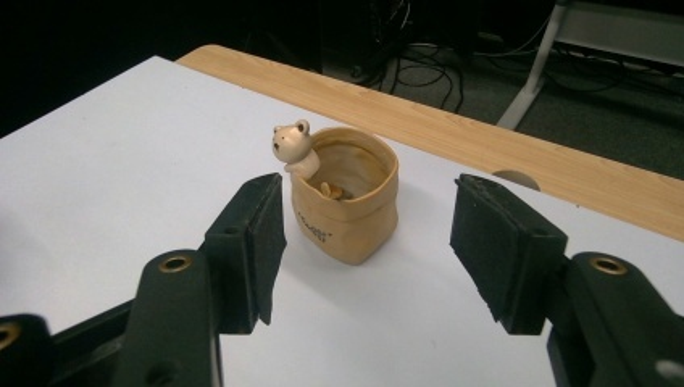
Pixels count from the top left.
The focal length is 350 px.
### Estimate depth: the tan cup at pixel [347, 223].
Roughly 0.230 meters.

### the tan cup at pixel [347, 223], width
Roughly 0.072 meters.

